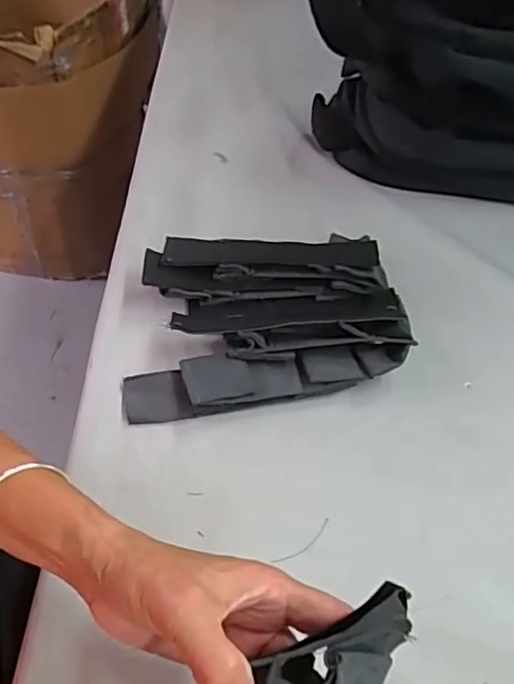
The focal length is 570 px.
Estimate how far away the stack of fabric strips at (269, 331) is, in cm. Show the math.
Edges: (125, 419), (377, 245)
Actual size ≈ 26.2 cm
Apparent size = √((377 - 125)² + (419 - 245)²) = 306 px
Depth = focal length · actual size / apparent size = 570 · 26.2 / 306 = 48.8 cm
